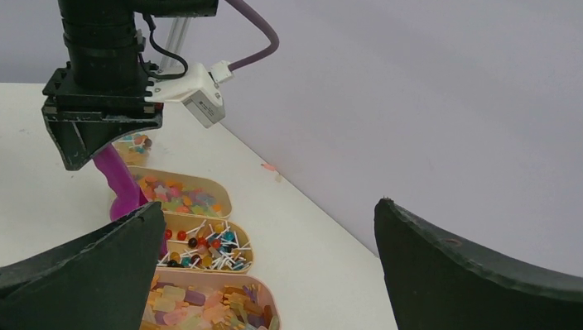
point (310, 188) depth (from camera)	81cm
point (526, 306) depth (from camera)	6cm
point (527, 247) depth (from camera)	60cm
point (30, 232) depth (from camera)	43cm
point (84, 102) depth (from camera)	30cm
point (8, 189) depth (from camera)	46cm
